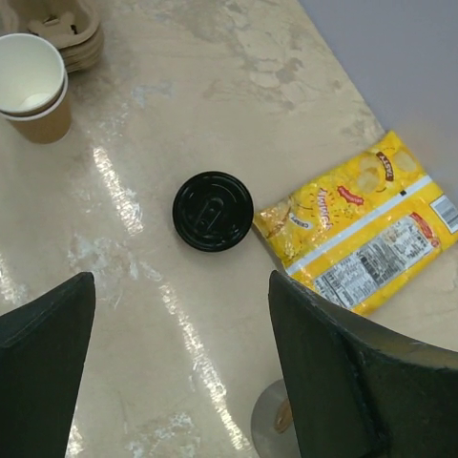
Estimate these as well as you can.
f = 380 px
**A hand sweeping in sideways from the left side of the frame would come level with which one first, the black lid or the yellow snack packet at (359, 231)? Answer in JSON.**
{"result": "the black lid"}

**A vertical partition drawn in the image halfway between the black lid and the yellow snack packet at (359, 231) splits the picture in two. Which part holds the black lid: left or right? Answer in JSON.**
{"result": "left"}

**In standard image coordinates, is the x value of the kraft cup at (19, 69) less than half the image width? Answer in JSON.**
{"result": "yes"}

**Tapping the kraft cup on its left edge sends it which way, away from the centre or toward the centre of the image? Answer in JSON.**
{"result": "toward the centre"}

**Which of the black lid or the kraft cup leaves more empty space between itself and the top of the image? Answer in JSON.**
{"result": "the black lid"}

